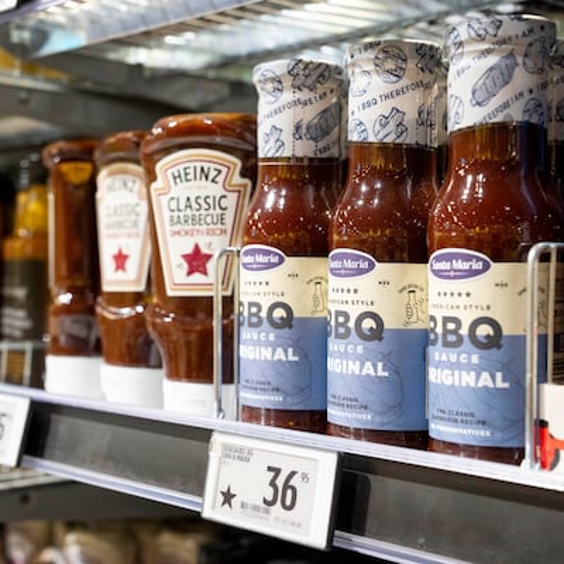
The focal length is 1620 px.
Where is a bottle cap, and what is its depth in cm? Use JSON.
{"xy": [498, 69], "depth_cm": 72.4}
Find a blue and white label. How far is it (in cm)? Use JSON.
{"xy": [477, 348], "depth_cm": 71.8}
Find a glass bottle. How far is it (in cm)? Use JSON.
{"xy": [487, 234], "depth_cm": 71.9}
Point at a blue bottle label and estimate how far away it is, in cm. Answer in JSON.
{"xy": [377, 343], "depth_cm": 76.2}
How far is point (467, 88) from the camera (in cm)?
73.4
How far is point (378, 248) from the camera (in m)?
0.765
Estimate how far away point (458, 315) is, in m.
0.722
